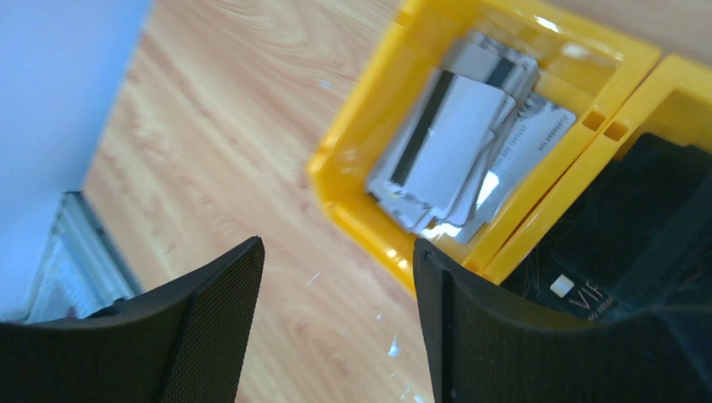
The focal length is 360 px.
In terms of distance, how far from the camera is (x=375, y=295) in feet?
0.980

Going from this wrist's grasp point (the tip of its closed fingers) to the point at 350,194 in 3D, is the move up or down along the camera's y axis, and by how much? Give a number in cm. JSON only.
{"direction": "up", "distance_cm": 2.3}

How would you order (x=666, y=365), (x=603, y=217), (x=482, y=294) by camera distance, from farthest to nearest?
(x=603, y=217), (x=482, y=294), (x=666, y=365)

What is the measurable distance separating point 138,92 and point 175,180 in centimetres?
13.4

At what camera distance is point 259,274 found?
14.2 centimetres

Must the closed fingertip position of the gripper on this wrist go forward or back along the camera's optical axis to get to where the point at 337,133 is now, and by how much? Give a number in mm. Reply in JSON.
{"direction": "forward", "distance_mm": 72}

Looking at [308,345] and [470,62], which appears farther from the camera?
[308,345]

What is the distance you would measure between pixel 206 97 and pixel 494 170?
12.30 inches

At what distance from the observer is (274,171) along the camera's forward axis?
1.145 feet

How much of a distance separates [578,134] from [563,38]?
0.147 ft

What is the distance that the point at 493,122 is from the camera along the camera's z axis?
0.230 m

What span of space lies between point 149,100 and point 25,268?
41.4 cm

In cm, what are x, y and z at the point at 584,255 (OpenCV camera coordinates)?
(13.4, 3.2, 20.6)

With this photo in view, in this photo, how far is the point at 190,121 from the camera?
1.344 feet

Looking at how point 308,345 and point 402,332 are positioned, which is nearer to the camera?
point 402,332

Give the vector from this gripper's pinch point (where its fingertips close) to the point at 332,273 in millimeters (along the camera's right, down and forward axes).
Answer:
(-12, 46, 170)

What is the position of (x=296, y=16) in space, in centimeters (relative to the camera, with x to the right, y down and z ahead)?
(-5.1, -16.8, 33.0)

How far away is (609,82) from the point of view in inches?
5.99

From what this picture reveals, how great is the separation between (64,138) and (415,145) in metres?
0.519

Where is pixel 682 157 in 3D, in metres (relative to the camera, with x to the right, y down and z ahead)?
(0.171, -0.022, 0.186)

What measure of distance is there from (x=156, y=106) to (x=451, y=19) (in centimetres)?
37.4

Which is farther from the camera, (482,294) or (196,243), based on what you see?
(196,243)

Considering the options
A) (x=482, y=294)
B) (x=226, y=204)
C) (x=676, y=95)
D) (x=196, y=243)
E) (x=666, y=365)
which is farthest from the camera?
(x=196, y=243)

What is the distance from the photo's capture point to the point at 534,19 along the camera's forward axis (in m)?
0.166

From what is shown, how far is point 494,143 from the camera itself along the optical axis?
23.4 cm

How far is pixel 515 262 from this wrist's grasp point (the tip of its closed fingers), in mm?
88

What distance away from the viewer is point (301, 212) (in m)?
0.334
